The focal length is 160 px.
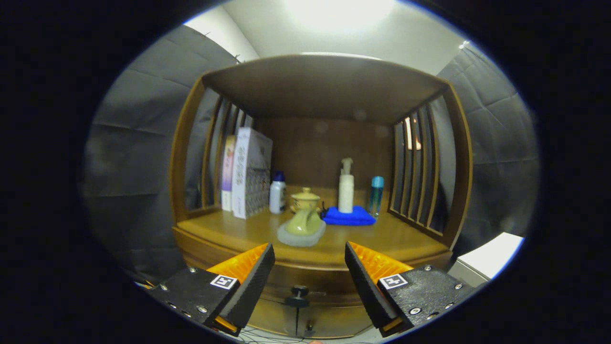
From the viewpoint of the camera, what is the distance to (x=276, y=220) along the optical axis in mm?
373

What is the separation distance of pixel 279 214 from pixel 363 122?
45.2cm

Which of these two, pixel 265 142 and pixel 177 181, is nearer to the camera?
pixel 177 181

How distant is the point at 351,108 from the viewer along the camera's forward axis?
0.408m

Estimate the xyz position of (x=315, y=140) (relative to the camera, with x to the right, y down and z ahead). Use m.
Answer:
(0.018, -0.151, 0.530)

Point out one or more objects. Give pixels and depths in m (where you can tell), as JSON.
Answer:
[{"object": "small blue bottle", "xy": [376, 194], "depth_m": 0.418}, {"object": "folded blue cloth", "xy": [348, 218], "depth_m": 0.367}, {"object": "white pump bottle", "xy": [346, 189], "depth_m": 0.438}, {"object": "small dark round knob", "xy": [299, 291]}, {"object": "shelf-like countertop", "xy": [382, 238], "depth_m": 0.270}, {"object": "yellow-green ceramic pot", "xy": [304, 216], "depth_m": 0.265}]

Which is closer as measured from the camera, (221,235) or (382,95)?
(221,235)

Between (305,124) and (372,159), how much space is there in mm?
274

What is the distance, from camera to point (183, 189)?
238 millimetres

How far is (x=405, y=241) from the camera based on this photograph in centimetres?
23.9

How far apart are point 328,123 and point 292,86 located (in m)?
0.248

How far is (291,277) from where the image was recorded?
177mm

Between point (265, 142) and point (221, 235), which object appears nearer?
point (221, 235)

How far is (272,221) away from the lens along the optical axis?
35.6 centimetres

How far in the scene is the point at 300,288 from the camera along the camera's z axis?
0.171m

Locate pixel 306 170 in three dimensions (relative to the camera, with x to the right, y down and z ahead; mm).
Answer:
(-12, -31, 532)

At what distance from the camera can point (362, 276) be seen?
0.272 ft

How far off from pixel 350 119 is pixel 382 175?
0.251 m
